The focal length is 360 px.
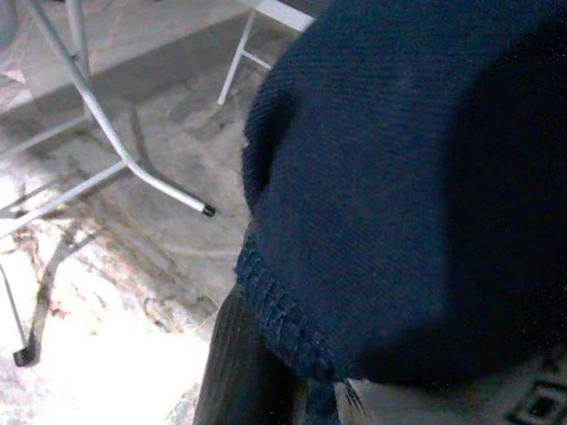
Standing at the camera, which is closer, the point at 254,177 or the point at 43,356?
the point at 254,177

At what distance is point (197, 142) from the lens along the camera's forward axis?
1.042 metres

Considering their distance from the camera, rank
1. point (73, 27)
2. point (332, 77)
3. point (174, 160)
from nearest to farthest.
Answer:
point (332, 77) < point (73, 27) < point (174, 160)

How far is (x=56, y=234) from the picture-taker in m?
0.836

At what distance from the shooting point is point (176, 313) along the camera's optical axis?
0.772 meters

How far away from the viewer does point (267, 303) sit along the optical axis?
0.061m

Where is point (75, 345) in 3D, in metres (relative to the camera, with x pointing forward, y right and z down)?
(0.704, -0.415, 0.262)

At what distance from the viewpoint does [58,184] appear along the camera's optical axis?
0.904 m

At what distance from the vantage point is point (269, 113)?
0.063 meters

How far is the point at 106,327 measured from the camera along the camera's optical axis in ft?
2.414

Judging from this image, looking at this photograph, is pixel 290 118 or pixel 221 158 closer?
pixel 290 118

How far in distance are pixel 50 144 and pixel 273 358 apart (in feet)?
3.718

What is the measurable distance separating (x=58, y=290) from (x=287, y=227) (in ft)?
2.863

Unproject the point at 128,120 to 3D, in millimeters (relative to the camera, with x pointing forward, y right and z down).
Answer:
(1052, -463, -275)

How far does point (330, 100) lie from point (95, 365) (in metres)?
0.801

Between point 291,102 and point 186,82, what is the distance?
1.249m

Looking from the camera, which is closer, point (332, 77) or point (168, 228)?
point (332, 77)

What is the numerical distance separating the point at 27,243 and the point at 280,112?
3.154 feet

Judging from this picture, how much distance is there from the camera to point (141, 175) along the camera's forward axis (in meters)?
0.847

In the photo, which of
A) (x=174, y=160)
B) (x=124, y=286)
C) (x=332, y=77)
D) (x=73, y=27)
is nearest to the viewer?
(x=332, y=77)

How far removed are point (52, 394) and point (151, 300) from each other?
0.232 meters

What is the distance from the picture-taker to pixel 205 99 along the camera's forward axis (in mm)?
1154

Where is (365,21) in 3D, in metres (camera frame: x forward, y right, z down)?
(0.054, 0.012, -0.030)
